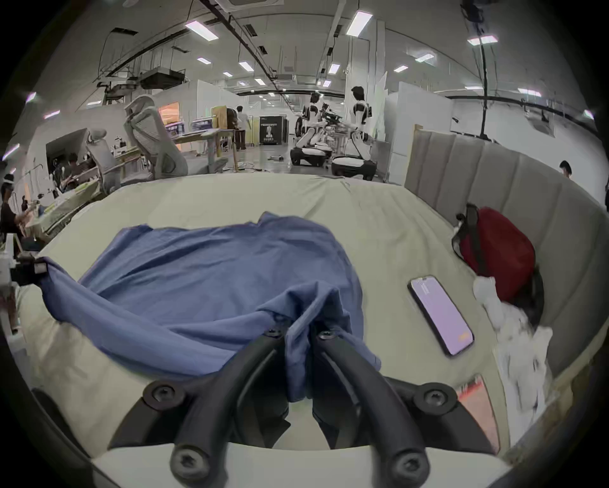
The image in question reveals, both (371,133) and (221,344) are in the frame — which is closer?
(221,344)

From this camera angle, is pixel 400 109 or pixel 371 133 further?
pixel 371 133

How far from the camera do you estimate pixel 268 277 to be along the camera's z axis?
287 millimetres

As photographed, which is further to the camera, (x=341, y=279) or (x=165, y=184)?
(x=165, y=184)

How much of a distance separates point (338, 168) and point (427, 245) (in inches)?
95.81

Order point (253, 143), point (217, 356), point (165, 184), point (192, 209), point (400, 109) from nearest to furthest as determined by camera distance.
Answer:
point (217, 356) → point (192, 209) → point (165, 184) → point (400, 109) → point (253, 143)

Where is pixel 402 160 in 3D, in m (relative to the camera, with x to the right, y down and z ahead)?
(1.537, -1.313, 2.369)

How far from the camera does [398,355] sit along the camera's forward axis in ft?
0.63

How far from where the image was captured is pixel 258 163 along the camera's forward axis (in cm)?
346.1

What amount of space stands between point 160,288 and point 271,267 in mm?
204

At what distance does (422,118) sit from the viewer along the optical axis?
190.2 cm

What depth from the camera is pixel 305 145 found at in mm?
3273

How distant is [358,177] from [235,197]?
7.769 feet

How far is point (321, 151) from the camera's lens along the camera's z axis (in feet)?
10.41

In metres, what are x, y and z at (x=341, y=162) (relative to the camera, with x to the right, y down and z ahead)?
(0.545, -1.211, 2.486)

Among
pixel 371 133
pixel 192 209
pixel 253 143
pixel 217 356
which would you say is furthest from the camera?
pixel 253 143

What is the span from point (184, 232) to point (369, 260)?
1.426 ft

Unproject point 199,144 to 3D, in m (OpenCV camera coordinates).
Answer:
(-3.675, -3.514, 5.031)

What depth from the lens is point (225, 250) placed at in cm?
33.8

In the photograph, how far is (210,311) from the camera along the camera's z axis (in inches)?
8.87

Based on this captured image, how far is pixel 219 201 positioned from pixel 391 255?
0.54 metres

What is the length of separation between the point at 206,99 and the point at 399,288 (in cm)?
765.1

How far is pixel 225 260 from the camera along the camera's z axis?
314mm
